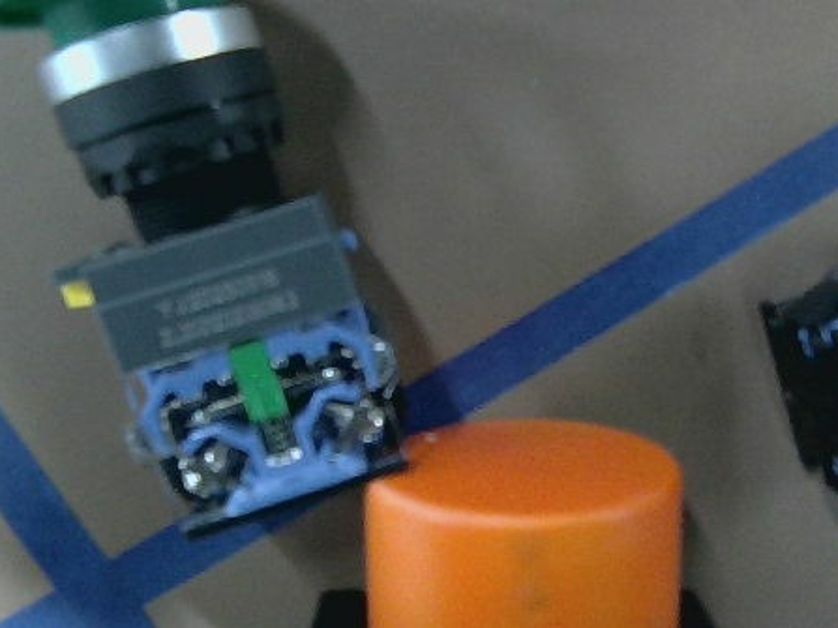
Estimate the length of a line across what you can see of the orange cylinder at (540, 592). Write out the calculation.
True size ≈ 4.7 cm
Opposite edges: (366, 592), (679, 592)
Apparent size = 679 − 366 = 313 px
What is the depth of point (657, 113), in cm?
15.7
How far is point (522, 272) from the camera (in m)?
0.16
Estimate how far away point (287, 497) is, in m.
0.13
